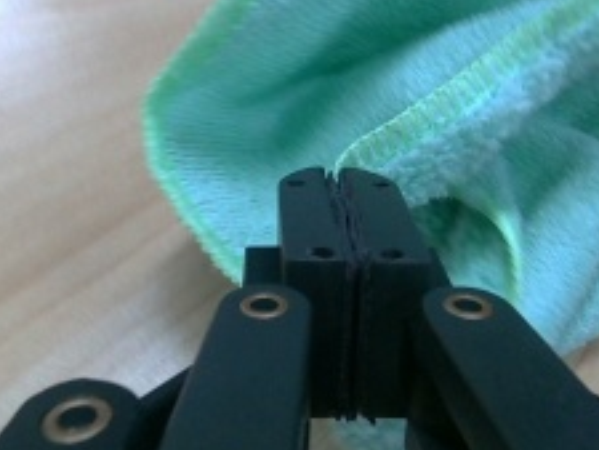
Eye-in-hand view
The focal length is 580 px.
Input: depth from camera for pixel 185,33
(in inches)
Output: 9.1 inches
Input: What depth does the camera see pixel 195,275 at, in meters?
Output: 0.167 meters
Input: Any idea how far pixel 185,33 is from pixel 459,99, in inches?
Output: 5.5 inches
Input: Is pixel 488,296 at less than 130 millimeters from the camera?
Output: yep
